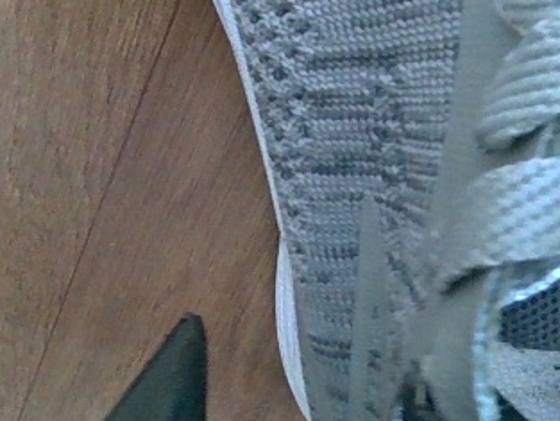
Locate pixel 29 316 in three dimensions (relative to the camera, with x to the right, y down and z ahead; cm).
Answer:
(-6.2, 2.6, 17.2)

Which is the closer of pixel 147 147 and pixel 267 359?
pixel 147 147

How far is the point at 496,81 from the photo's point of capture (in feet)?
0.239

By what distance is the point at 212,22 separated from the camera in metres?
0.141

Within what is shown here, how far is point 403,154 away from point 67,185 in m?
0.093

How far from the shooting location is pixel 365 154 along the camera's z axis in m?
0.093

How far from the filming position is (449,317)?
7.0cm

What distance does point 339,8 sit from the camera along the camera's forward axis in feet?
0.301

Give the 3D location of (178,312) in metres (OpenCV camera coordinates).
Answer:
(-0.026, 0.026, 0.182)

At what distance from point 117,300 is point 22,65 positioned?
0.064 m

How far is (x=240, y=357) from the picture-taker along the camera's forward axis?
19.6 centimetres

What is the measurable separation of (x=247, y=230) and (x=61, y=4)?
6.8 cm

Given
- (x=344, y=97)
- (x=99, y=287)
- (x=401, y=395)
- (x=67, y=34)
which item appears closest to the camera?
(x=401, y=395)

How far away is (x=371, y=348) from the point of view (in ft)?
0.310

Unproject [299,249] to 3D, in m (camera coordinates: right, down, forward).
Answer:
(0.003, 0.006, 0.112)

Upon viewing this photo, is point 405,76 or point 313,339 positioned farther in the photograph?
point 313,339

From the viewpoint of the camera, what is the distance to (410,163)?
8.5cm

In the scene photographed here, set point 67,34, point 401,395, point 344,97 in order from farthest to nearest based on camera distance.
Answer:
1. point 67,34
2. point 344,97
3. point 401,395

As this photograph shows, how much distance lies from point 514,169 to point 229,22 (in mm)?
71

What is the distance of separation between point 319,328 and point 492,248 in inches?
1.63

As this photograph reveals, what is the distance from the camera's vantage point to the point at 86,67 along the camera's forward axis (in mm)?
141

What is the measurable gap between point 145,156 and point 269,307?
56 mm

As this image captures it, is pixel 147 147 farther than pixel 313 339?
Yes
